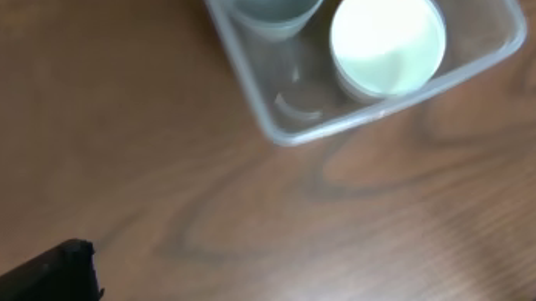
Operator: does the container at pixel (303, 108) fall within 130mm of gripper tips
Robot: no
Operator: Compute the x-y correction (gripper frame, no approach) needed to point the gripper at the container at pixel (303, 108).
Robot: left 19mm, down 123mm
